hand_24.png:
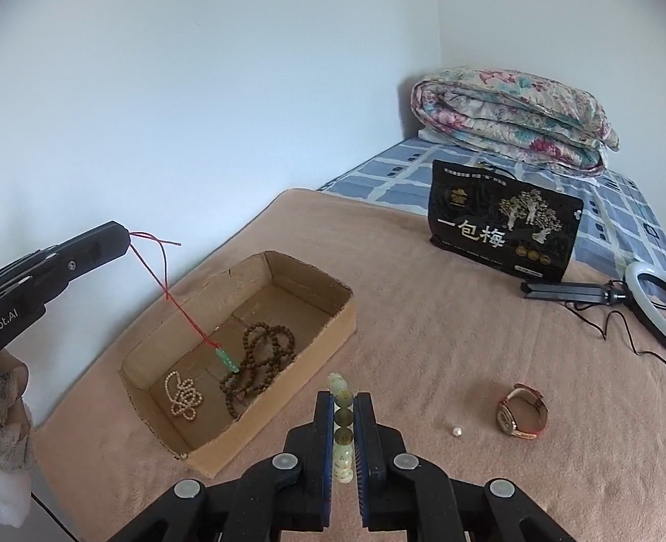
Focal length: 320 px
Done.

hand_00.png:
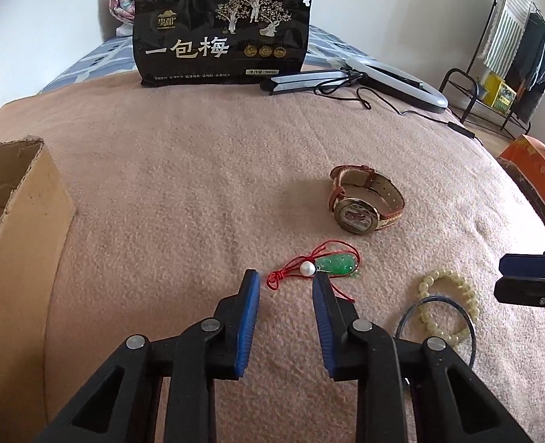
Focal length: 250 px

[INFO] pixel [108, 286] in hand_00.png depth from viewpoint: 12 cm.
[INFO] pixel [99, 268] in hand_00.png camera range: 12 cm.
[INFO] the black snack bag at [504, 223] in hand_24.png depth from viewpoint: 41 cm.
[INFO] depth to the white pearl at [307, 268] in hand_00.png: 14 cm.
